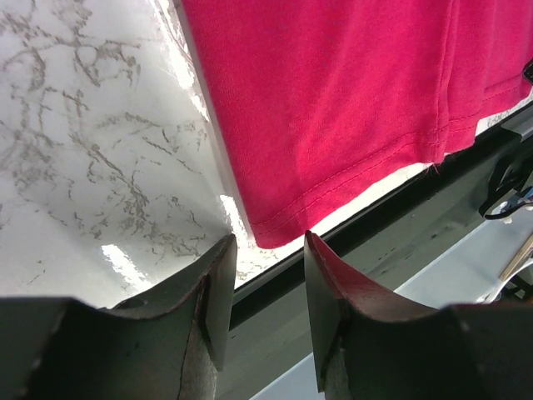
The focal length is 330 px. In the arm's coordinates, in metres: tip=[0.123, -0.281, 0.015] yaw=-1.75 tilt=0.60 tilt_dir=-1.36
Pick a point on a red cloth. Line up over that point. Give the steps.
Red cloth: pixel (336, 93)
Spot straight below the gripper: (267, 241)
Offset right in the image: about 0.036 m
Offset up in the image: about 0.060 m
Image right, in the arm's axes = (cos(yaw), sin(yaw)) = (cos(-1.75), sin(-1.75)) = (-0.178, -0.984)
Image up, in the arm's axes = (-sin(yaw), cos(yaw)) = (0.984, -0.178)
Move = offset right * image right + offset up * image up = 0.036 * (-0.178, -0.984) + 0.060 * (0.984, -0.178) = (0.053, -0.046) m
New position = tip + move = (0.123, -0.281) + (0.053, -0.046) = (0.176, -0.327) m
Distance to move = sqrt(0.053^2 + (-0.046)^2) = 0.070 m
Lined up already (within 0.02 m)? 0.070 >= 0.02, so no
